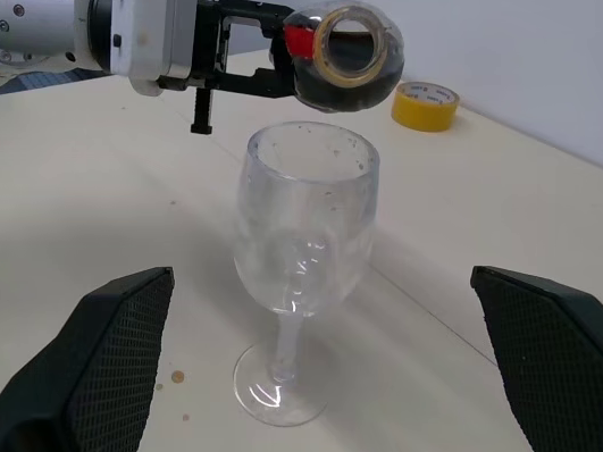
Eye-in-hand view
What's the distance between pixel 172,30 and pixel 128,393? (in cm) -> 18.9 centimeters
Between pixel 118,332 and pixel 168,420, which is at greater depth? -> pixel 168,420
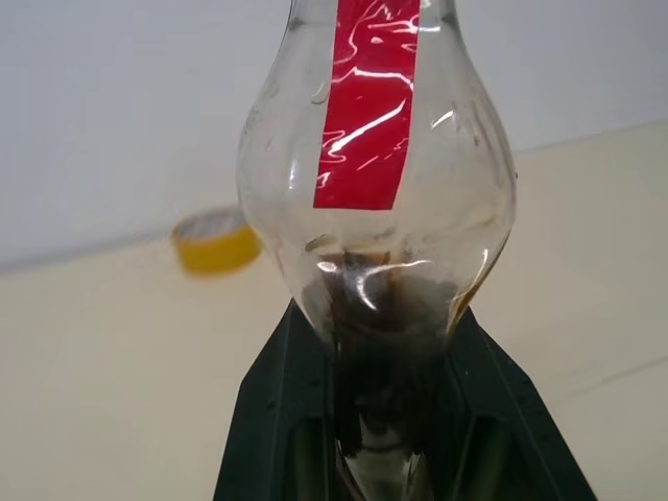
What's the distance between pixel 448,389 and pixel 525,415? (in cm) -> 1.2 centimeters
